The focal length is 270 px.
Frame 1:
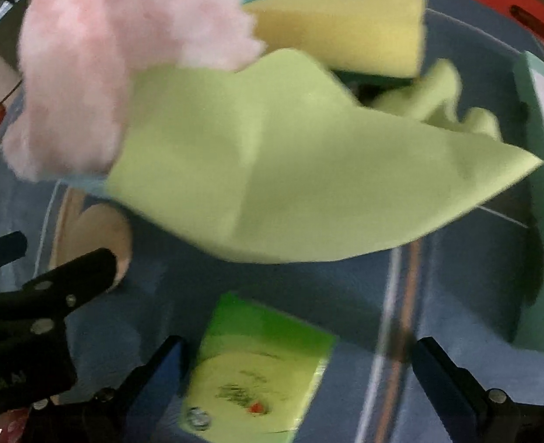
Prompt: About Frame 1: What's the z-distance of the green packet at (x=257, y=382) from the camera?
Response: 9.9 cm

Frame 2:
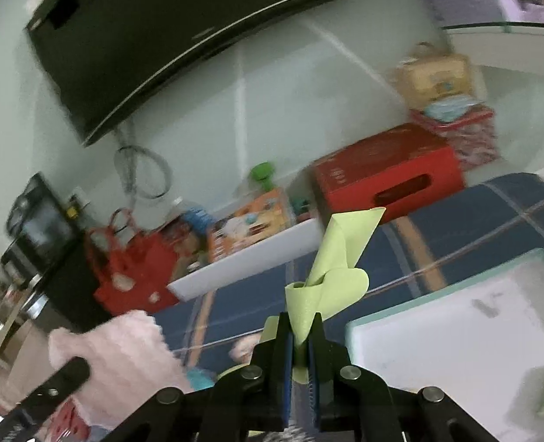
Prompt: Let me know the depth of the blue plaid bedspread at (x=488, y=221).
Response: 33.8 cm

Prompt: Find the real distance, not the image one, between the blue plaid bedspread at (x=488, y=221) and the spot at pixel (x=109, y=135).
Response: 102.4 cm

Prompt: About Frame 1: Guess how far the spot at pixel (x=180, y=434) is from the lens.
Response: 9.8 cm

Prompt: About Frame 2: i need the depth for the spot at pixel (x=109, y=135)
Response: 74.7 cm

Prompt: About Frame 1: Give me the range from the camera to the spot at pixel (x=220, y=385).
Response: 10.0 cm

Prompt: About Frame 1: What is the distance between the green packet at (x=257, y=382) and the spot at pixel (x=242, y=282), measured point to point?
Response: 4.4 cm

